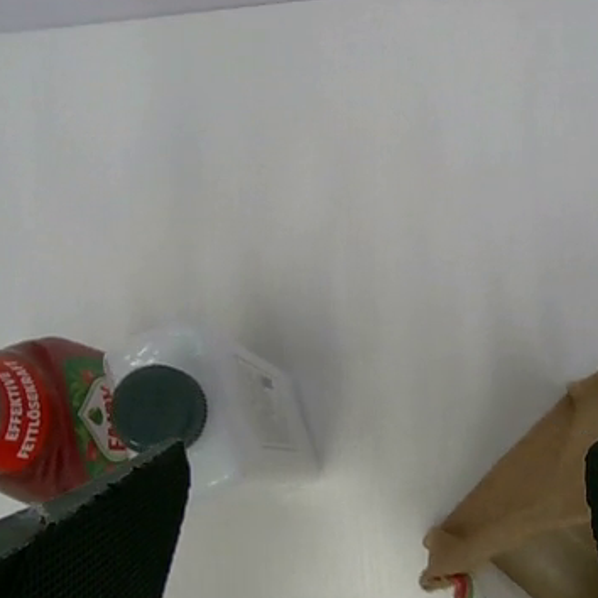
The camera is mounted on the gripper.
<question>How far must I translate sideways so my jaws align with the bag at pixel (x=507, y=521)? Give it in m.</question>
<answer>Right by 0.054 metres</answer>
<question>how far till the fingertips are even with the bag at pixel (x=507, y=521)
Give it in m.</question>
<answer>0.059 metres</answer>
